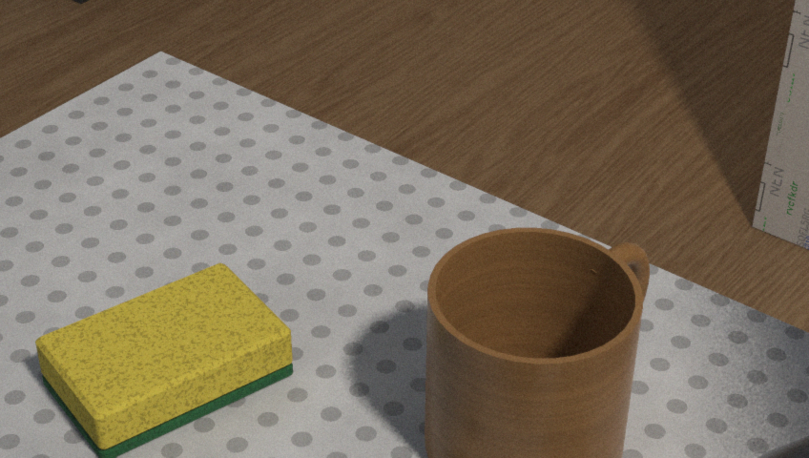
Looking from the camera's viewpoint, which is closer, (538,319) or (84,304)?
(538,319)

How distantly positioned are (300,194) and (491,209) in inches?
3.97

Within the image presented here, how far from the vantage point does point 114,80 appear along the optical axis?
0.838m

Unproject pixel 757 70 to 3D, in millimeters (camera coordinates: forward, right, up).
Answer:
(2556, 637, 287)

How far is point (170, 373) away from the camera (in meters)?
0.594

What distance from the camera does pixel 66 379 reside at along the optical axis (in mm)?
593

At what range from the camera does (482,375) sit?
1.744 feet

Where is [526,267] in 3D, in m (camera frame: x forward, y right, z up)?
(0.596, 0.051, -0.016)

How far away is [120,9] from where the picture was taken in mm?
2727

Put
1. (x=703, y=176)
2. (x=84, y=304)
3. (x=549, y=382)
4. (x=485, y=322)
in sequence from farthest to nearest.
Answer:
(x=703, y=176) → (x=84, y=304) → (x=485, y=322) → (x=549, y=382)

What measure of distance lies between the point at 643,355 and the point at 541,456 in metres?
0.116

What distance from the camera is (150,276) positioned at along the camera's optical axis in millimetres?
690

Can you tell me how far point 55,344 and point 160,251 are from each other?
109 mm

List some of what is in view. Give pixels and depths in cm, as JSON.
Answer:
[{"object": "sponge", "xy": [164, 359], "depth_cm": 60.2}]

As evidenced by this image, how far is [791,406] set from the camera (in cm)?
61.9

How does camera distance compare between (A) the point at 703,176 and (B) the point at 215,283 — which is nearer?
(B) the point at 215,283

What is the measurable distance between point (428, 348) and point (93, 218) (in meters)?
0.244

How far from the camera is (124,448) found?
592 mm
